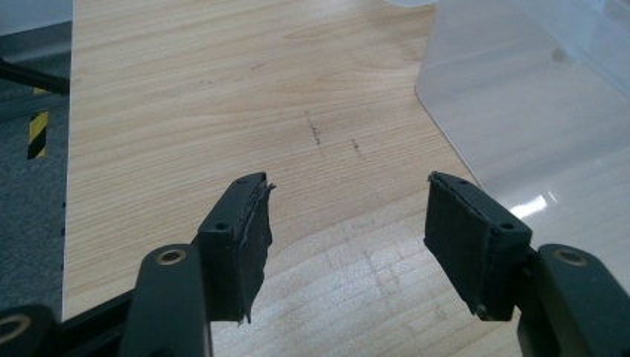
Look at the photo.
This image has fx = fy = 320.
Is pixel <522, 194> less than 300 millimetres away from where the picture was taken? Return a boolean.
Answer: true
How far back from the lens is pixel <33, 97> (mm)? No need to be exact. Spell it out.
Answer: one thousand fifty-five millimetres
What is the depth value of pixel <519, 136> (mm)? No need to be exact. Spell it out.
Answer: one hundred forty-eight millimetres
Depth estimate for pixel <336, 78>, please. Measure in mm. No need to be exact. Spell it out.
Answer: two hundred thirty-one millimetres
In the actual world, pixel <336, 78> is how far from pixel <12, 283> (mm)? No need to be exact. Spell it out.
Answer: nine hundred fifty-seven millimetres
Kindly provide the distance between pixel <33, 97> and pixel <519, 136>. Measure in mm. No need to be exact. Spell it out.
Answer: one thousand three hundred ninety millimetres
nearer the camera? pixel <296, 298> or pixel <12, 283>
Answer: pixel <296, 298>
If I'm looking through this camera, how far away is pixel <593, 21> (mm)? No need to be exact. Spell it out.
Answer: one hundred one millimetres
